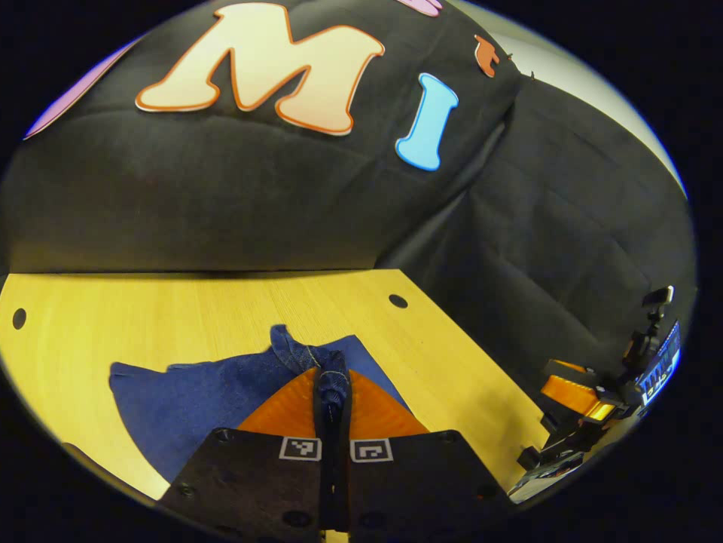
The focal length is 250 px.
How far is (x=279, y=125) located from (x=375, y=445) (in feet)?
1.313

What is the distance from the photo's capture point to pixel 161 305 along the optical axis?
296mm

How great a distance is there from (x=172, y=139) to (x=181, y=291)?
0.293 m

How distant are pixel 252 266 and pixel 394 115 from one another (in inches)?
17.50

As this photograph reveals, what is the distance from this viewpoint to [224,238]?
0.362 metres

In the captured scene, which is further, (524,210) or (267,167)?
(524,210)

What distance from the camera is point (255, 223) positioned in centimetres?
38.3

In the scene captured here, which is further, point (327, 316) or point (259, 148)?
point (327, 316)

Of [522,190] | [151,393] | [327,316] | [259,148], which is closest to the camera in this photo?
[151,393]

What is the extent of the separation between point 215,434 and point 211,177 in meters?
0.356

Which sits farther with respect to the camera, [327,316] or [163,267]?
[327,316]

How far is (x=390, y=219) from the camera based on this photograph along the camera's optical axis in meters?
0.591

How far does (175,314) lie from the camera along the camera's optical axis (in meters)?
0.302

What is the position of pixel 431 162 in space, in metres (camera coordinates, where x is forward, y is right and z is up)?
(0.522, 0.179, 0.302)

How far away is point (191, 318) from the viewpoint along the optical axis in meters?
0.316

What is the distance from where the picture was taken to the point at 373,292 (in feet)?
1.934

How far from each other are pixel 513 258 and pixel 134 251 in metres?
0.986

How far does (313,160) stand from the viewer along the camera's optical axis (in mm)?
360

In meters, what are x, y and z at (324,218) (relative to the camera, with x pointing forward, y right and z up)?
(0.467, -0.072, 0.121)

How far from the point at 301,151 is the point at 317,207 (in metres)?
0.129

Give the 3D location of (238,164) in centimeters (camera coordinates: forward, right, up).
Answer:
(29.0, -17.7, 18.1)

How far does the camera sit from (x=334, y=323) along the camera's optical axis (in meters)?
0.449

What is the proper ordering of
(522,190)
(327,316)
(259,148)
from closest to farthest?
(259,148) < (327,316) < (522,190)
